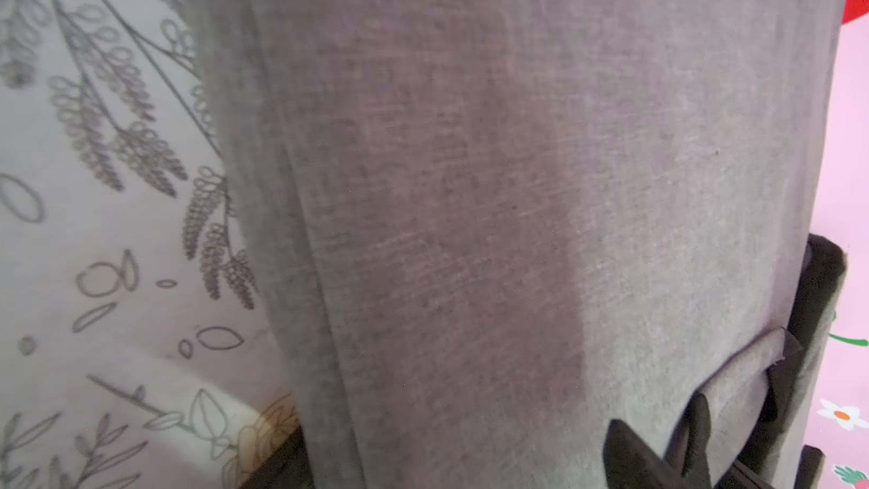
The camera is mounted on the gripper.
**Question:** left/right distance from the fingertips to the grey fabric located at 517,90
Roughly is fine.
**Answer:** Right by 1 cm.

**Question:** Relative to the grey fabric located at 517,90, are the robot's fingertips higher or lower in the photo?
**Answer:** Lower.

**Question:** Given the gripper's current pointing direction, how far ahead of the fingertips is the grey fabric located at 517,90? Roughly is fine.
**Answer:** ~2 cm.

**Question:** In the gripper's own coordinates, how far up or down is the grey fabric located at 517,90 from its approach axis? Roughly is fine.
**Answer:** Up by 8 cm.

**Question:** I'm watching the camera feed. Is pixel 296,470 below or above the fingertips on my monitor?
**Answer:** Below.

